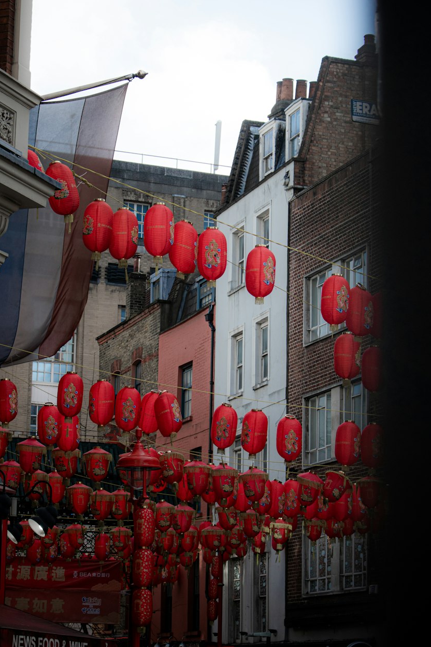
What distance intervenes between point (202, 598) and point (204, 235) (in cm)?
2088

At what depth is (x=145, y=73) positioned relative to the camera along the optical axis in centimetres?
1532

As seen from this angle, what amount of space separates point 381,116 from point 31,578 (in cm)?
2485

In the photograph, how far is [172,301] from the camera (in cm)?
4165

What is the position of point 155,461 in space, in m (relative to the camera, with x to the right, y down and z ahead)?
(-1.00, 2.30, 17.46)

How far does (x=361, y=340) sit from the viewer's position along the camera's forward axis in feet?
63.7

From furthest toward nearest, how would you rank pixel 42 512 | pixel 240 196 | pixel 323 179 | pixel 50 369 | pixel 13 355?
pixel 50 369
pixel 240 196
pixel 323 179
pixel 13 355
pixel 42 512

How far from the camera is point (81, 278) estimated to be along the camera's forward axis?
48.6 feet

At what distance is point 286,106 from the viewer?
36.2m

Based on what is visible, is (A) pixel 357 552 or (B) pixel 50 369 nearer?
(A) pixel 357 552

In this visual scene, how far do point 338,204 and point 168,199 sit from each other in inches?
1027

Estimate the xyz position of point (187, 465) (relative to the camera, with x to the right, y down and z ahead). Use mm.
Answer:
(-605, 3096, 22874)

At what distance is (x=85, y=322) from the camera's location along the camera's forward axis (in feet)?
172

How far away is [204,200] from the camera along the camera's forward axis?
55888 millimetres

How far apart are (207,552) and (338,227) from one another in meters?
9.63

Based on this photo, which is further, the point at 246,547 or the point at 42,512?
the point at 246,547

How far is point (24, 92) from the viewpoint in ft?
42.4

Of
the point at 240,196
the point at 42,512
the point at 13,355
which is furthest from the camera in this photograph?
the point at 240,196

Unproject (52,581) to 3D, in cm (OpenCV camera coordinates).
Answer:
(-385, 610, 2482)

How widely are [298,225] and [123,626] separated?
1786cm

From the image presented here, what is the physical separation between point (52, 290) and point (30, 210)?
4.40 ft

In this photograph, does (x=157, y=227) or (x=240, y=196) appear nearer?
(x=157, y=227)

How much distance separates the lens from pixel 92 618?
23.5 meters
